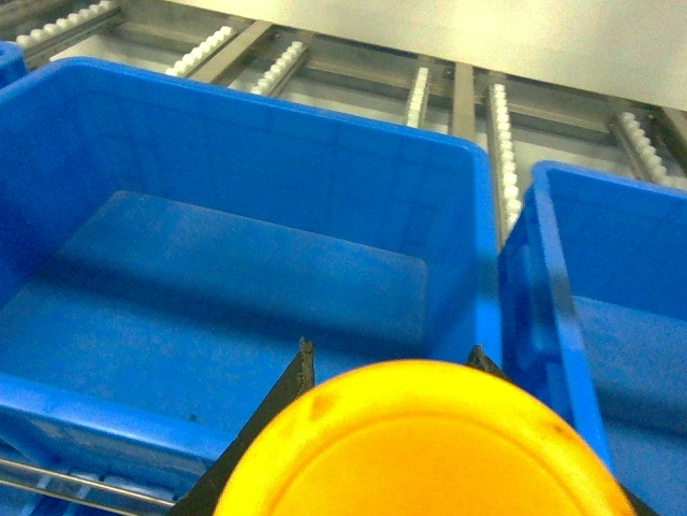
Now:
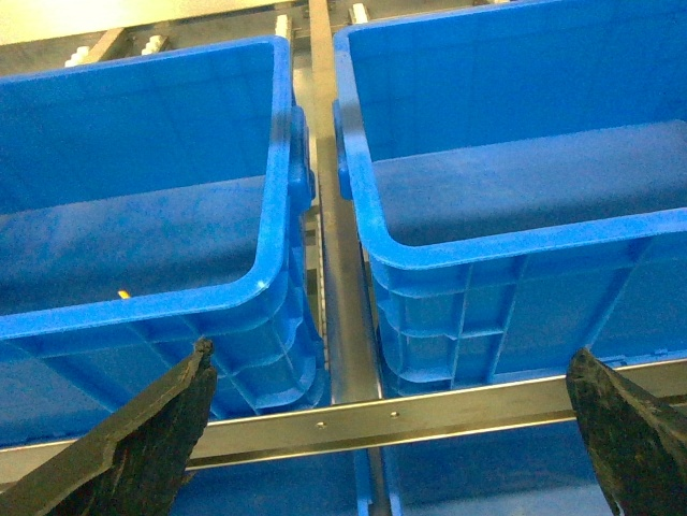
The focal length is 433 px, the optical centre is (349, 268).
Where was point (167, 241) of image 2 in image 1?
[279, 286]
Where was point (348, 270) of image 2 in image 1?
hidden
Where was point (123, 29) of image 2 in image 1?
[272, 25]
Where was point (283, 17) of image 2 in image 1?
[425, 70]
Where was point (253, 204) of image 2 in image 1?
[375, 281]
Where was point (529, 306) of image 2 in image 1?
out of view
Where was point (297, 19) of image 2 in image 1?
[437, 76]
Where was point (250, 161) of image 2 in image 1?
[384, 235]
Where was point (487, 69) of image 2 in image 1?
[658, 245]
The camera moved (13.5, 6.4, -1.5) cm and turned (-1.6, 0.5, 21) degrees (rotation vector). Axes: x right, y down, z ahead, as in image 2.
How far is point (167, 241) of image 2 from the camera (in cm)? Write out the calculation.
In image 1: (279, 286)
Lens distortion: small
Corrected for the turn = (279, 286) rotated by (1.6, -0.5, -21) degrees = (284, 299)
Disparity in x = 284 - 167 = 117 px
Pixels from centre = 284 - 349 = -65 px
Depth = (focal length * move right - pixels from centre * move ahead) / disparity = (433 * 13.5 - (-65) * (-1.5)) / 117 = (5845.5 - 97.5) / 117 = 5748 / 117 = 49.1 cm
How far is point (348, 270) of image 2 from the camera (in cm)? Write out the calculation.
In image 1: hidden, so can't triangulate
Depth by eye ~ 41.2 cm
